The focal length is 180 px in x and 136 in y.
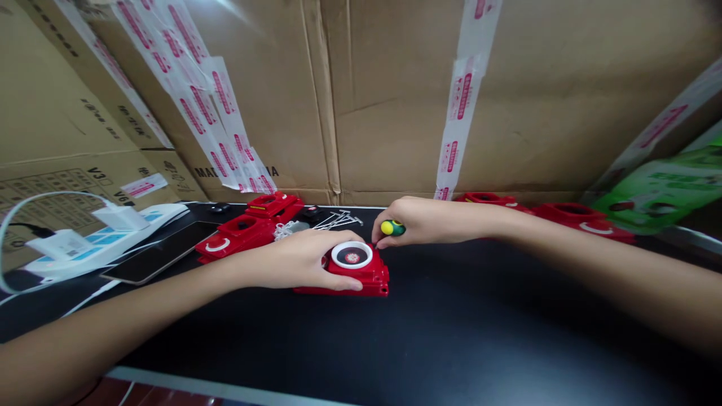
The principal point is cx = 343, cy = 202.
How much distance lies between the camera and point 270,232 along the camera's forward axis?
34.2 cm

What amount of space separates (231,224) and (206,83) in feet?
1.121

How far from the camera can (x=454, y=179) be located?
0.399 metres

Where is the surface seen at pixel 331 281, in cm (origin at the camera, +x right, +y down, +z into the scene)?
(-1.4, 11.9, 20.0)

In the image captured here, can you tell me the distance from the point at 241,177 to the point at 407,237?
1.460 ft

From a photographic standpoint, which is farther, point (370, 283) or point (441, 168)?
point (441, 168)

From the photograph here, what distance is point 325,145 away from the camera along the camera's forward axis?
38.6 centimetres

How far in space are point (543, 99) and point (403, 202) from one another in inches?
13.78

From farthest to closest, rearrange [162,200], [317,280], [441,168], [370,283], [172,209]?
1. [162,200]
2. [172,209]
3. [441,168]
4. [370,283]
5. [317,280]

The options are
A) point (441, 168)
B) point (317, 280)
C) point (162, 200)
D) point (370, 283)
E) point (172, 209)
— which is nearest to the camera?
point (317, 280)

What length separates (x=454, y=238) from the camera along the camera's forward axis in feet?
0.611

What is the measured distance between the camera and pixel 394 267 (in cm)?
27.0

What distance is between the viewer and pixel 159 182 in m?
0.476

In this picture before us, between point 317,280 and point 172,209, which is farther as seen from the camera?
point 172,209

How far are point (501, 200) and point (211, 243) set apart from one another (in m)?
0.552

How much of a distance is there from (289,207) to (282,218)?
0.045 m

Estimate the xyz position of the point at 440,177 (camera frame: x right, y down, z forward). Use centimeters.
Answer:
(22.1, -7.6, 40.1)

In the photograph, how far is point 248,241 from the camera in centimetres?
30.3

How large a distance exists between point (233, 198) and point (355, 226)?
0.372 meters

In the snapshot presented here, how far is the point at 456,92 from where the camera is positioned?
297 millimetres

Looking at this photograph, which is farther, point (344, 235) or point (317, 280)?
point (344, 235)

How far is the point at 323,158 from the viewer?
1.323 feet

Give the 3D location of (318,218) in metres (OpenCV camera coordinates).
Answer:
(-0.056, 0.047, 0.399)
